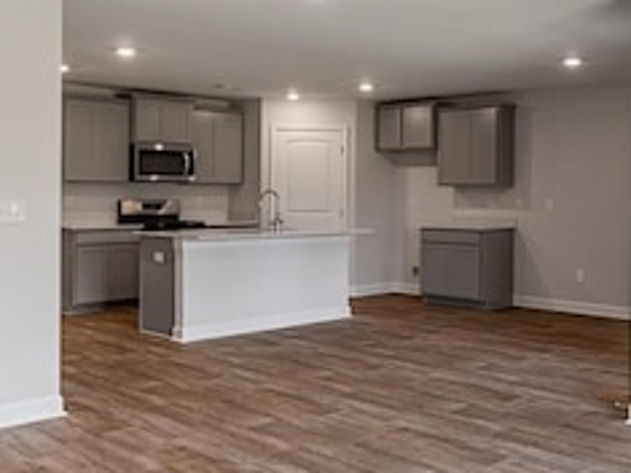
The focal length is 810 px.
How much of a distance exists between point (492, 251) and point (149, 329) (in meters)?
3.67

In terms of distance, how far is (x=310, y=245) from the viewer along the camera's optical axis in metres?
7.89

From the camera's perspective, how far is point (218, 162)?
386 inches

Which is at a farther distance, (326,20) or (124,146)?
(124,146)

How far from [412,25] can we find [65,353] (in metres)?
3.63

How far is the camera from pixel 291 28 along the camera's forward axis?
18.4 ft

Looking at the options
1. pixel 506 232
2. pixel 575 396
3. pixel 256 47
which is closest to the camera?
pixel 575 396

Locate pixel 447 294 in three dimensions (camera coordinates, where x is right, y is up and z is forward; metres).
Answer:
(1.52, -0.64, 9.12)

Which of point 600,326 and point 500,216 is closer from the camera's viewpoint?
point 600,326

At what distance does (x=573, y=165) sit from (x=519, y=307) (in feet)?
5.57

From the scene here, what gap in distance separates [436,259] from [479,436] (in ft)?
16.7

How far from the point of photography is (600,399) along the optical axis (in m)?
4.85

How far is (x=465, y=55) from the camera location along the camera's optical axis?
648 cm

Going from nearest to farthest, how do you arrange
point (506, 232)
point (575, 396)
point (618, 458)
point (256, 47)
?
point (618, 458) < point (575, 396) < point (256, 47) < point (506, 232)

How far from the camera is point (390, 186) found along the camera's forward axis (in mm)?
10325

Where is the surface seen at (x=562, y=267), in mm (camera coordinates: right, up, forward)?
(2705, -336, 8609)

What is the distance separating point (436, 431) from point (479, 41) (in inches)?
118

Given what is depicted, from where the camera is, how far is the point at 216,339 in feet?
23.3

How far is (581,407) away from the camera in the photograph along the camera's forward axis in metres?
4.68

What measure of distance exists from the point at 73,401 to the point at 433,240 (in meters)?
5.02

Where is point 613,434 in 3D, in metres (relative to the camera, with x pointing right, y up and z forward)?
(1.56, -1.03, 4.14)

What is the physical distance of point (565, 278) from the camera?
8597mm

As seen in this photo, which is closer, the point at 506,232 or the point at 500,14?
the point at 500,14
